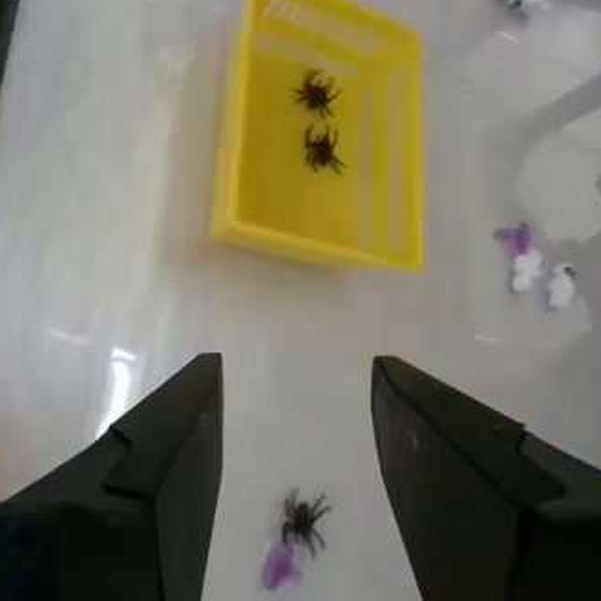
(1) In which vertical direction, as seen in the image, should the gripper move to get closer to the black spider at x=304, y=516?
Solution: down
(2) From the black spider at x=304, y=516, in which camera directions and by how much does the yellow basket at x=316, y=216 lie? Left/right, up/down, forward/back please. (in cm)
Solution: right: 1.2, up: 16.2, forward: 4.5
